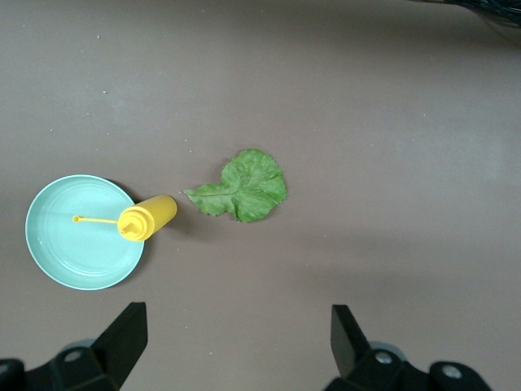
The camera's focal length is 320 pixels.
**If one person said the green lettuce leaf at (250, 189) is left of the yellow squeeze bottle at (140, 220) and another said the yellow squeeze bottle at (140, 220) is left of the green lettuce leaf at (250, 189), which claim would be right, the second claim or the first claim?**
the second claim

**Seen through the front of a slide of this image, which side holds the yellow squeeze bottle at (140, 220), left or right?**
left

